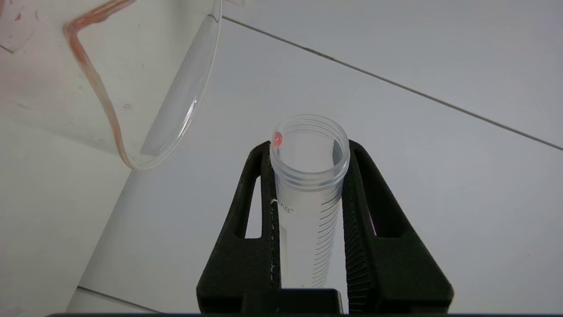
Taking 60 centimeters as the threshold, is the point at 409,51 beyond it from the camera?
No.

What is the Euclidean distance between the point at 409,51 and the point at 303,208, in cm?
Straight line: 39.1 centimeters.

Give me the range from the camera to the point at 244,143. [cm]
Estimated at 38.7 centimeters.

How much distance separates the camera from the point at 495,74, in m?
I'd estimate 0.447 meters.

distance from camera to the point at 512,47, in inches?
That's 18.0 inches.

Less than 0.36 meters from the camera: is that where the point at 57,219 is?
Yes.

